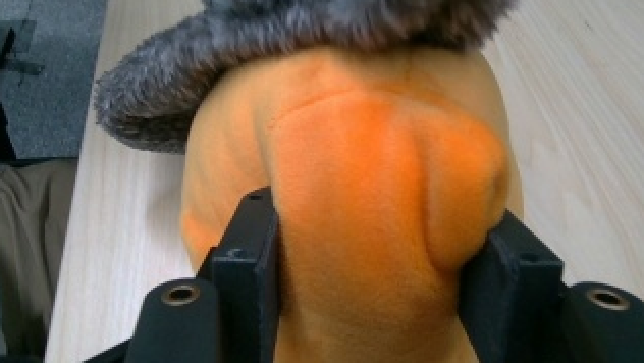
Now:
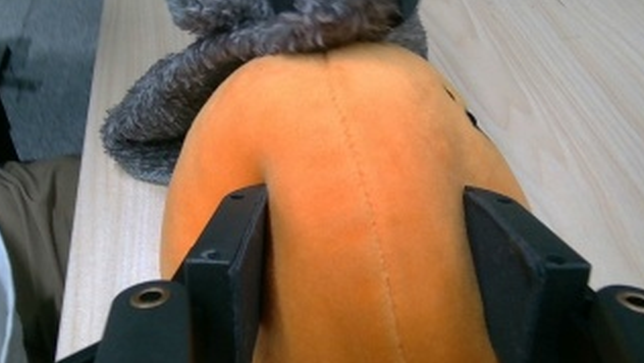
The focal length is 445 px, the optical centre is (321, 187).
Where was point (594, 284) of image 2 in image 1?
hidden
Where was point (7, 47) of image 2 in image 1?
[10, 29]
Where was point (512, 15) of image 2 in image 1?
[538, 37]
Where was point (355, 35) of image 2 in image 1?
moved
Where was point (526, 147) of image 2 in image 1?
[550, 187]
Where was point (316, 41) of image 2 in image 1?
moved
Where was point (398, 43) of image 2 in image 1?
moved
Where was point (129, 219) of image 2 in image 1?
[123, 251]
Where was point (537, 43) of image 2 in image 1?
[563, 70]
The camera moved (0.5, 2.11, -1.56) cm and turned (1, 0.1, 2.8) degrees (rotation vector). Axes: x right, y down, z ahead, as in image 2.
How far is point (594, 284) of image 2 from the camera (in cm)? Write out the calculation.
Same point in image 1: hidden, so can't triangulate
Depth by eye ~ 20.4 cm
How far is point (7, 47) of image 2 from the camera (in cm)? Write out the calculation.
Same point in image 1: (10, 29)
Lens distortion: small
Without the rotation = (10, 29) rotated by (-1, -0.1, -2.8) degrees = (3, 53)
Shift in y = 53 - 47 = 6 px, too small to triangulate
Depth by eye ~ 125.9 cm
